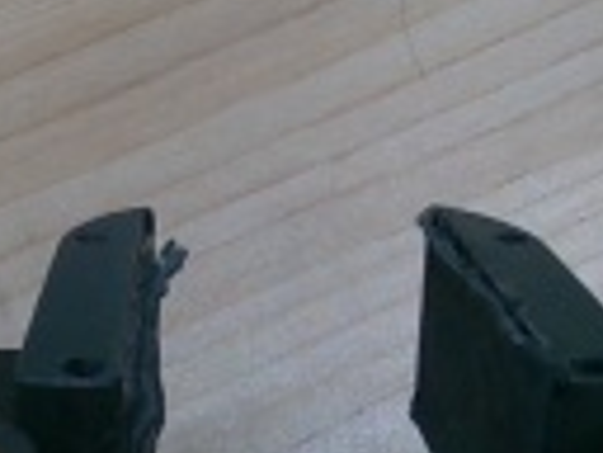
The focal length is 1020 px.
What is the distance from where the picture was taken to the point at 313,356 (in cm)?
14.0

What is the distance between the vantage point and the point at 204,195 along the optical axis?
0.151 metres

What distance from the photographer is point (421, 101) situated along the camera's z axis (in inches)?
6.29

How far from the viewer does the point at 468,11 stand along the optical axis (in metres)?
0.168

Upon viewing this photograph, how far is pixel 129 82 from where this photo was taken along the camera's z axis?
160 mm

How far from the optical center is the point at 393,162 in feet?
0.507

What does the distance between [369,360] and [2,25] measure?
0.081m

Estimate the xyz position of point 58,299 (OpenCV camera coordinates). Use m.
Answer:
(-0.021, 0.006, 0.084)

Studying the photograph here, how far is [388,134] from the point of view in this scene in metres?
0.157

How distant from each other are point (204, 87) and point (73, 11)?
0.027 m

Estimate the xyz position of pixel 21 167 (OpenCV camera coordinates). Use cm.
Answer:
(-4.3, -0.9, 15.2)

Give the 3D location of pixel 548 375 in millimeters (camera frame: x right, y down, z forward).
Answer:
(17, 10, 74)

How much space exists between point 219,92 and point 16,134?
0.106 feet

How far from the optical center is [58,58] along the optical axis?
162mm

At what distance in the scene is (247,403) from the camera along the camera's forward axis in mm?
136

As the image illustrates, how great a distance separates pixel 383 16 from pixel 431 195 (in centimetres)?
3.4
